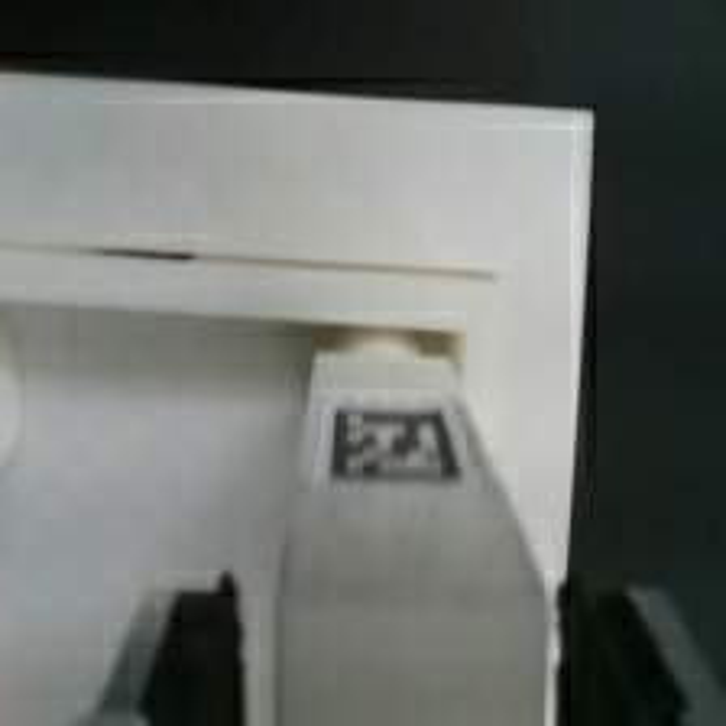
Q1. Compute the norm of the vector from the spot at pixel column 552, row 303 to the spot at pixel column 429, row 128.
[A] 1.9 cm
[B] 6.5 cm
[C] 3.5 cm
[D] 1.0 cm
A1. C

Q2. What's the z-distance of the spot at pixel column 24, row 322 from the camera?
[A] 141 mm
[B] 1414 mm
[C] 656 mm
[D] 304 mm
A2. A

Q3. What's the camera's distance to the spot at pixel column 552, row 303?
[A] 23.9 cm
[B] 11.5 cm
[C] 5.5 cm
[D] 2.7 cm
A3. B

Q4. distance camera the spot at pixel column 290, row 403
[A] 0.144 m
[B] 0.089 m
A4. A

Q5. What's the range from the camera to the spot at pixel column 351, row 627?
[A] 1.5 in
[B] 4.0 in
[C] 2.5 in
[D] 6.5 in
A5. C

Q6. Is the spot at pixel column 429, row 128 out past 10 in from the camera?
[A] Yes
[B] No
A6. B

